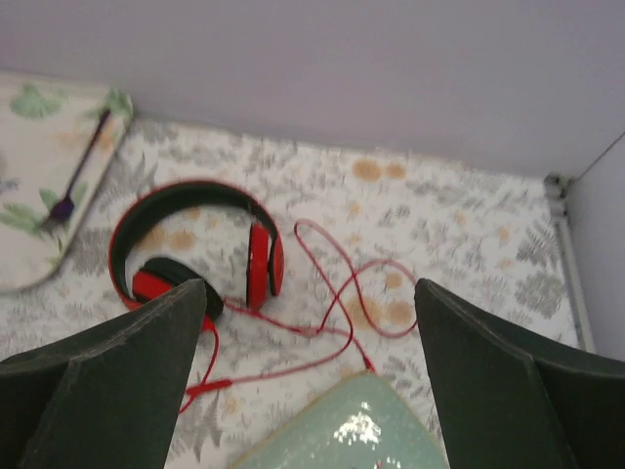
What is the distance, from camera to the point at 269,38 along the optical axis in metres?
0.438

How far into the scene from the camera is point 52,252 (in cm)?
42.2

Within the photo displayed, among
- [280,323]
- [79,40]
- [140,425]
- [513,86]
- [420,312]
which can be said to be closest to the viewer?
[140,425]

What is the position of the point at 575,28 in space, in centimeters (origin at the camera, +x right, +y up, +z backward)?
(26.4, 21.1, -38.2)

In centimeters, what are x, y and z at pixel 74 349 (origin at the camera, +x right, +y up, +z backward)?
(-4.9, -2.3, -7.9)

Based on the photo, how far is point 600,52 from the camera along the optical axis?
1.305 ft

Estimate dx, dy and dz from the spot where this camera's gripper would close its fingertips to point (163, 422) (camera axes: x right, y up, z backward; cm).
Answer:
(-4.1, -3.2, 4.3)

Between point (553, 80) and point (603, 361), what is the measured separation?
0.467m

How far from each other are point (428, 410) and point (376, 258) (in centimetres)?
17.2

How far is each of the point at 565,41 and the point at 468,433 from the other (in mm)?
449

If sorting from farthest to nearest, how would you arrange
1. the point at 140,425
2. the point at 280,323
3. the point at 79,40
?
1. the point at 79,40
2. the point at 280,323
3. the point at 140,425

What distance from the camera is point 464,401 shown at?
9.9 centimetres

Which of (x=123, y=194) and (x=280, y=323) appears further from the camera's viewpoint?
(x=123, y=194)

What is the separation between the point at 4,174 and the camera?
0.464 metres

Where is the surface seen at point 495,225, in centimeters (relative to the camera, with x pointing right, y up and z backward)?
(23.8, 1.8, -49.8)

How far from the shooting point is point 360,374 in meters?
0.363

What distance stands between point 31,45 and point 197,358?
18.30 inches

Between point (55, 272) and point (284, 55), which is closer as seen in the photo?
point (55, 272)

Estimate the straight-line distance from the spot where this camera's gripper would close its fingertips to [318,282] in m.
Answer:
0.289

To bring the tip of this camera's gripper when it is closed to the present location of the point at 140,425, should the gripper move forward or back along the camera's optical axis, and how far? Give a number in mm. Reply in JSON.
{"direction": "back", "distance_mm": 57}

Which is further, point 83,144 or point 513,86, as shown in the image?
point 83,144

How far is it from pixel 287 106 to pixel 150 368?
0.469 metres

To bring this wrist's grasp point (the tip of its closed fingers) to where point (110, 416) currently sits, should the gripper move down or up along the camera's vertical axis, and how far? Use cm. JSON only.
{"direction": "down", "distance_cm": 1.8}

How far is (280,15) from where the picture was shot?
41.4 cm

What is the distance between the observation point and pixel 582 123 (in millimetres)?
472

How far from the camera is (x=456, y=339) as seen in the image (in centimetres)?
10.5

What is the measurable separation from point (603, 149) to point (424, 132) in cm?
23.4
